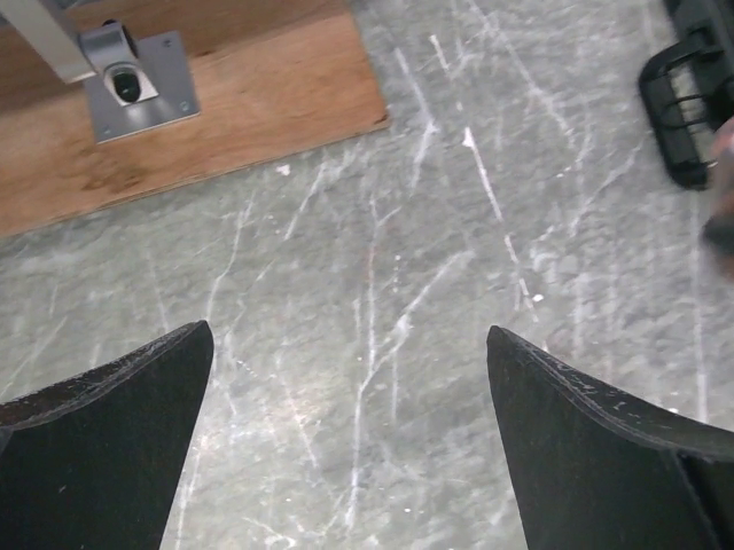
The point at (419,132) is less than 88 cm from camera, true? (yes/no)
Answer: yes
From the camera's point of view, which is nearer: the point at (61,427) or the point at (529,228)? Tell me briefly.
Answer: The nearer one is the point at (61,427).
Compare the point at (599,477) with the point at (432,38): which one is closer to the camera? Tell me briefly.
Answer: The closer one is the point at (599,477).
